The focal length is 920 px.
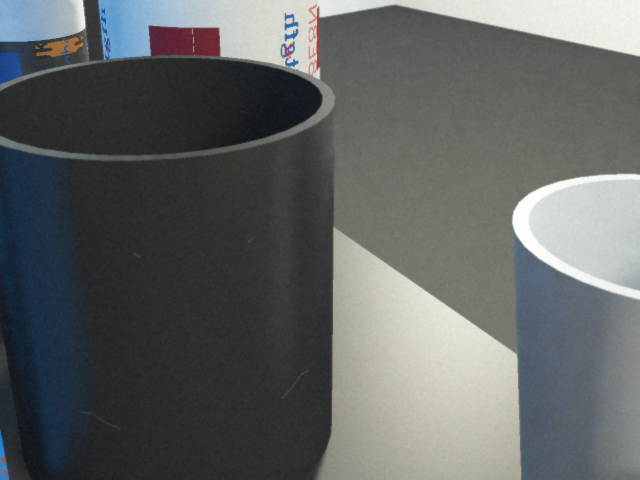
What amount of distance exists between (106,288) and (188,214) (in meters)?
0.025

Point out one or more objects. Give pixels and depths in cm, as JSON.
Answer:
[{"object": "mug", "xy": [168, 268], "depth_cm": 19.7}]

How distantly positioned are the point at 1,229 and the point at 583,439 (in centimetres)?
13.3

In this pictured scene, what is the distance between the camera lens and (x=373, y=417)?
10.55 inches

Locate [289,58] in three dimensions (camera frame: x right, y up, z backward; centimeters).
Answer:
(-1.0, 6.0, -30.4)

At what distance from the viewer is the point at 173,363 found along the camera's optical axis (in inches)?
8.14

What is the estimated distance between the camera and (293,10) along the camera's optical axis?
29.9 cm

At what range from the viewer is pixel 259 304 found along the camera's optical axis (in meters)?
0.210

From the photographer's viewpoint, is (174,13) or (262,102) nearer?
(262,102)

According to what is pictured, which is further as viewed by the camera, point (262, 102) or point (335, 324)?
point (335, 324)

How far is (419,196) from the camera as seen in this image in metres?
2.025

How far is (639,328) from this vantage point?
0.164m

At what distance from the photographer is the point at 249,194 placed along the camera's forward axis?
0.646 ft

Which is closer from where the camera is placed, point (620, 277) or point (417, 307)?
point (620, 277)

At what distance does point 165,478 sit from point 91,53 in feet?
7.598

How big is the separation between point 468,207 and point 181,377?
179.8 cm

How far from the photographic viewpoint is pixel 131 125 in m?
0.268

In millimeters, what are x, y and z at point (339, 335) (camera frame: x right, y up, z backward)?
(7, -32, -310)
